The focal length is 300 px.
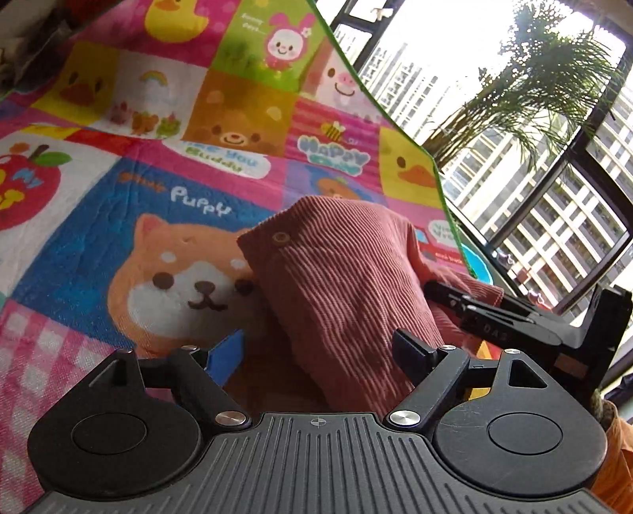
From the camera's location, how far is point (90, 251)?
6.96 inches

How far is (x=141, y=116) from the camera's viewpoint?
0.434 metres

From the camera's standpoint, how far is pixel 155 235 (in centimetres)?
22.1

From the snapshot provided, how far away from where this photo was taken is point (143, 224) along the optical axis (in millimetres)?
221

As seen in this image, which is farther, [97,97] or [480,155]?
[480,155]

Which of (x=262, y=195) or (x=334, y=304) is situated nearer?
(x=334, y=304)

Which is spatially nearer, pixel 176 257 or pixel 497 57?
pixel 176 257

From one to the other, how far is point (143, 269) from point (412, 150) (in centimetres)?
60.1

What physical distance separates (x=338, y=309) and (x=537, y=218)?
85.25 inches

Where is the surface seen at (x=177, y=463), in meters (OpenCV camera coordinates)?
(-0.028, 0.040, 0.043)

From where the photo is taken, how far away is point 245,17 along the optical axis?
0.385 m

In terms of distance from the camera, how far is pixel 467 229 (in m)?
1.942

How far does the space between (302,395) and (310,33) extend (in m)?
0.606

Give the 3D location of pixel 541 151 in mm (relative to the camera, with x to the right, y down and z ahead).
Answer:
(1459, -715, 1422)

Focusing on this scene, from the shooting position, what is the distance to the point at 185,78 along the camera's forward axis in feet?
1.392

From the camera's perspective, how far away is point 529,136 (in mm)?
1384

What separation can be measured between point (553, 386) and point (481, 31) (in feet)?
8.575

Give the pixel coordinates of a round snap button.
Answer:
(281,238)
